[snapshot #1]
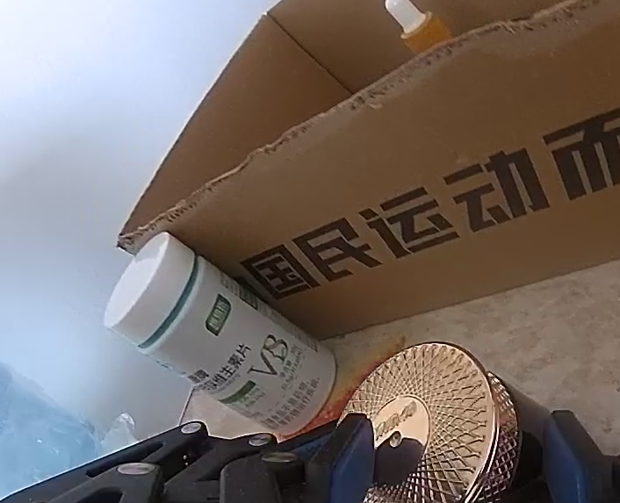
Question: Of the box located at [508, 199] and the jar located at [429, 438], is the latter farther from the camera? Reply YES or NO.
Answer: NO.

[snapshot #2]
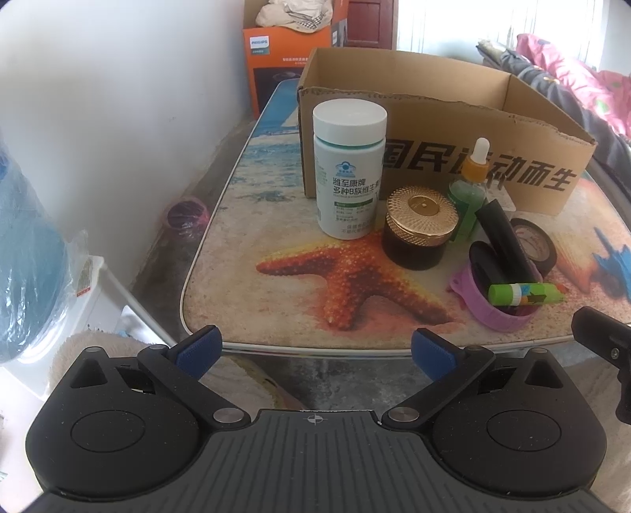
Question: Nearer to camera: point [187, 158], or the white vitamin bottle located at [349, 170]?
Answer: The white vitamin bottle located at [349, 170].

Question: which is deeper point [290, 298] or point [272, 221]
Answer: Point [272, 221].

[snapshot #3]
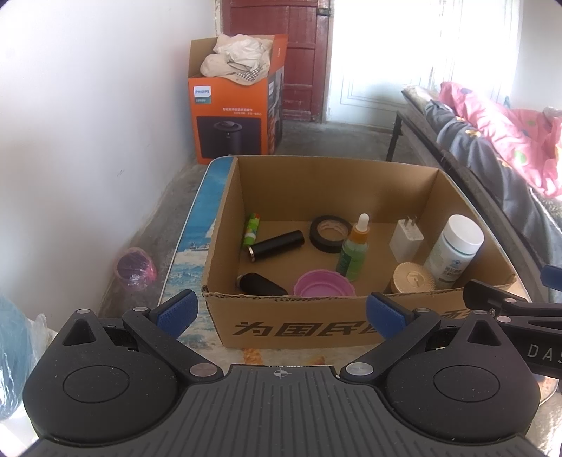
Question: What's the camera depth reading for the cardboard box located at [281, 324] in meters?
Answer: About 0.211 m.

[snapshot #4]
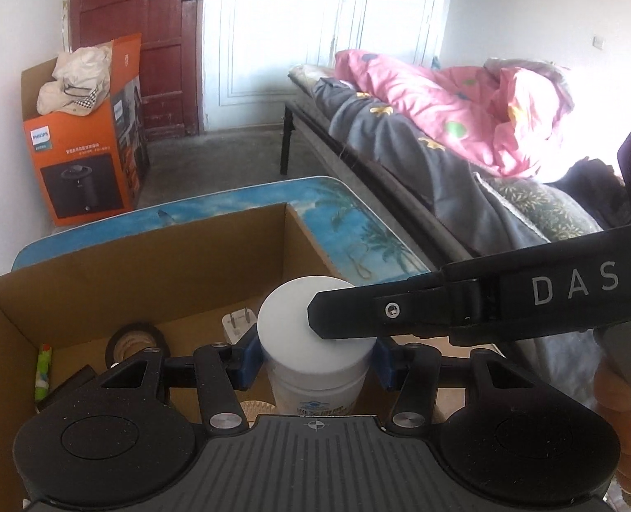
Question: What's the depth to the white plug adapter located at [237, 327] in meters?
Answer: About 0.236 m.

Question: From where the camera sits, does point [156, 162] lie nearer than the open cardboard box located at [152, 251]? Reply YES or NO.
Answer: NO.

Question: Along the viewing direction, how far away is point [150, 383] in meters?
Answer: About 0.071 m.

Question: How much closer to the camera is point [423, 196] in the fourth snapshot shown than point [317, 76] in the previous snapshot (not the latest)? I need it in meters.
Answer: 1.221 m.

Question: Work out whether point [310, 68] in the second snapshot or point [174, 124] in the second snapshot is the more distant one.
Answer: Point [174, 124] in the second snapshot.

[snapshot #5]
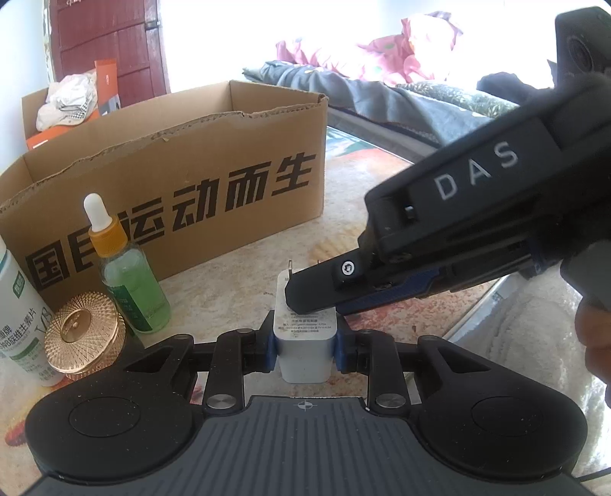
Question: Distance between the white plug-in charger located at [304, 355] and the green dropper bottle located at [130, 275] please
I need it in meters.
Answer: About 0.103 m.

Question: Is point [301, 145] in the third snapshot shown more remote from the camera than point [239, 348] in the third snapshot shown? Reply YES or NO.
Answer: YES.

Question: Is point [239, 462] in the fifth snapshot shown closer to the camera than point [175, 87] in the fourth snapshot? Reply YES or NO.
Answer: YES.

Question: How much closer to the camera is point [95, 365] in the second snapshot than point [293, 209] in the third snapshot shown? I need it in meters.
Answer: 0.321 m.

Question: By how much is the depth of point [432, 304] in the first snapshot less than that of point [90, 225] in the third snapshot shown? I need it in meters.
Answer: 0.433 m.

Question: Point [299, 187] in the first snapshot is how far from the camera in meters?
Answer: About 0.242 m.

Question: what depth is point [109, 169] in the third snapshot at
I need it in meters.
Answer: About 0.786 m.

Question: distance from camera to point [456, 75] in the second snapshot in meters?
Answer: About 0.334 m.

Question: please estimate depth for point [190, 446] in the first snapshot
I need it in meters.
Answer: About 0.207 m.

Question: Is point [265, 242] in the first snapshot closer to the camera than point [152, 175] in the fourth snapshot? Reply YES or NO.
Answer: YES.

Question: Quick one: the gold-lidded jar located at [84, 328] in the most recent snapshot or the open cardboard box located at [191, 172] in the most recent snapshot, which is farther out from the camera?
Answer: The open cardboard box.

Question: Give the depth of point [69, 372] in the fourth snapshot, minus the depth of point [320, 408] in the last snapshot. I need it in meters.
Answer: 0.155 m.

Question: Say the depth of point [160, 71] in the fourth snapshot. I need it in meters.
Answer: About 1.392 m.

